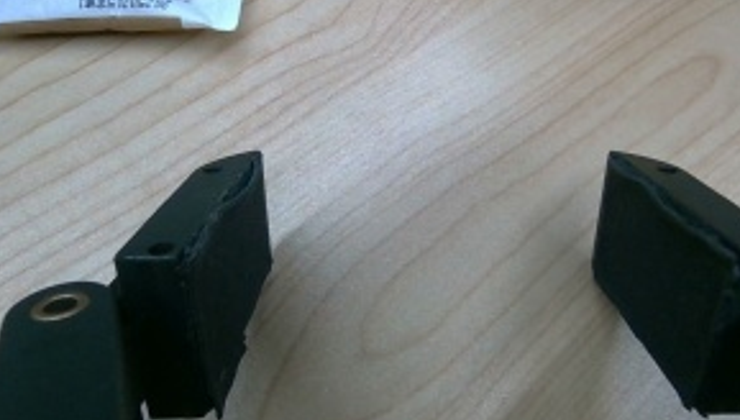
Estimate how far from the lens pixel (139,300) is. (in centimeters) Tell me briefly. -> The z-distance from the camera to pixel (139,300) is 6.4 centimeters.
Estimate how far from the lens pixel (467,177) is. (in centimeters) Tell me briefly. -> The z-distance from the camera to pixel (467,177) is 11.2 centimeters.
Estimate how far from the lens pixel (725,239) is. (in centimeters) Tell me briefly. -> The z-distance from the camera to pixel (725,239) is 6.1 centimeters.
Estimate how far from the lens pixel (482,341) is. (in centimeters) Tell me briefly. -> The z-distance from the camera to pixel (482,341) is 9.8 centimeters.
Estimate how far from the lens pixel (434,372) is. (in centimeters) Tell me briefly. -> The z-distance from the camera to pixel (434,372) is 9.6 centimeters.
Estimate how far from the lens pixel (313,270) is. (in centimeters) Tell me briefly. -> The z-distance from the camera to pixel (313,270) is 10.5 centimeters.
